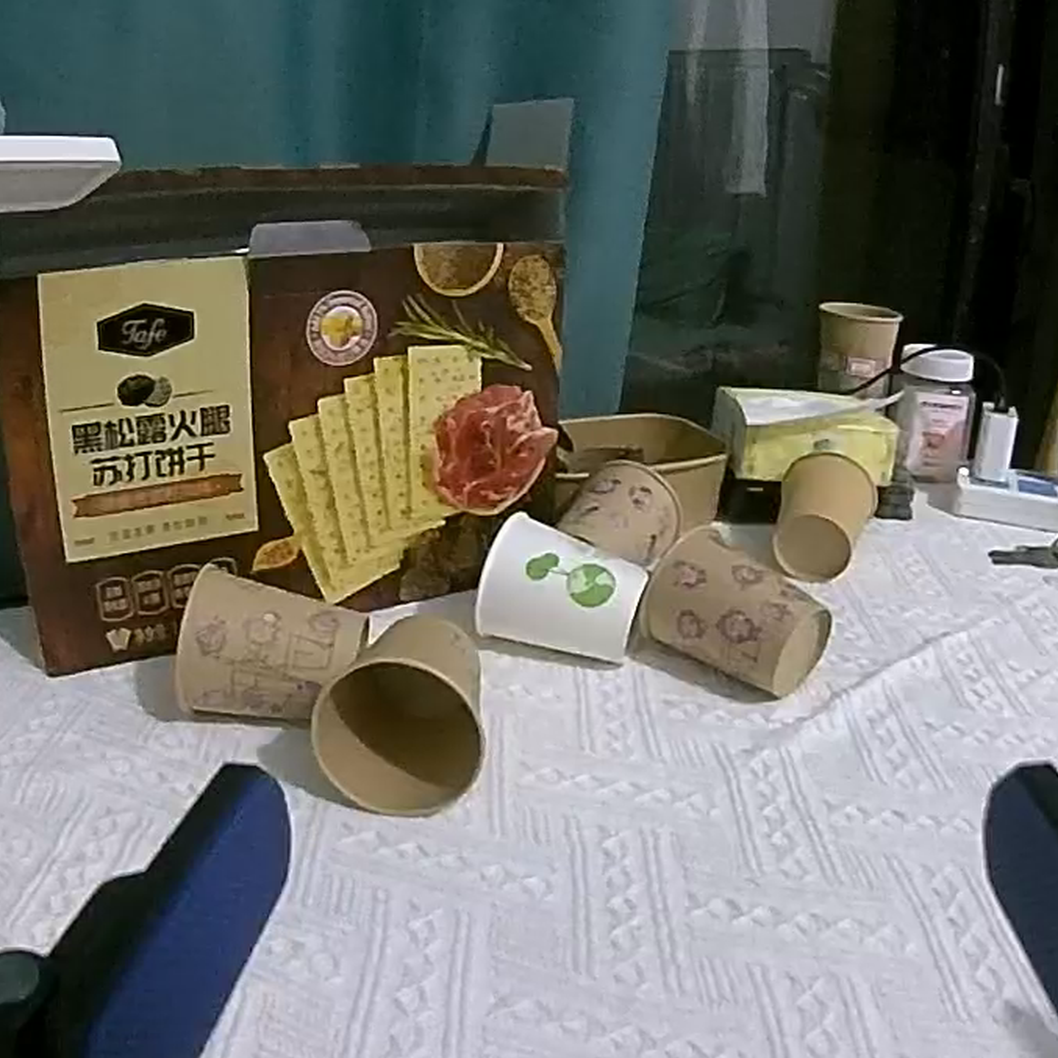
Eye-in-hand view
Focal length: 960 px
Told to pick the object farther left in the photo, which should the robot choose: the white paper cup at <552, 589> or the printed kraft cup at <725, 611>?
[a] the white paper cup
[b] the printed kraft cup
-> a
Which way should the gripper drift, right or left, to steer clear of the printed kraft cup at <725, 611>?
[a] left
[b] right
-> a
